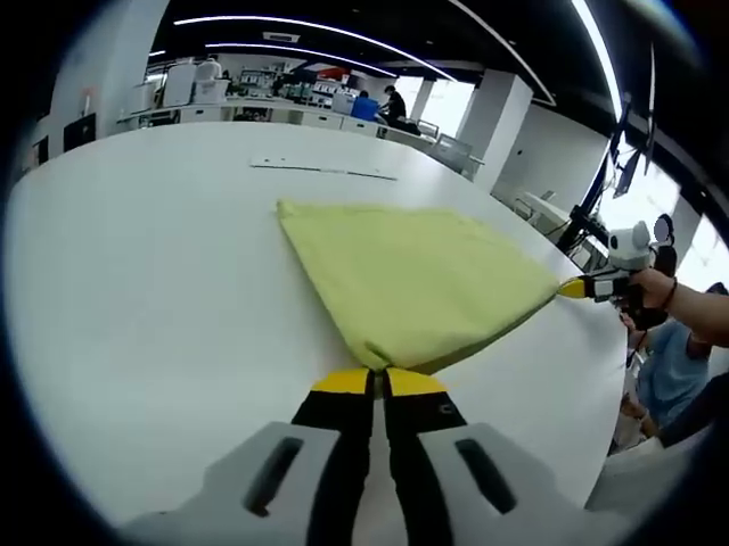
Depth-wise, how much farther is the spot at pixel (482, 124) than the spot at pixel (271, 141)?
3.063 m

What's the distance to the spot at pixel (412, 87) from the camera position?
5.502 m

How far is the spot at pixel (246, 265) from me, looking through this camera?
0.169 m

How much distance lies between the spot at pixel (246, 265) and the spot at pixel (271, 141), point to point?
0.470 m

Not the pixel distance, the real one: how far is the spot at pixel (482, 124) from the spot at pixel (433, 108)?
2.195 m

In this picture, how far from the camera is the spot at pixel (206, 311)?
0.126 m

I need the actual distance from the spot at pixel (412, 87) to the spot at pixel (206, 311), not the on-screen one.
7.642 m

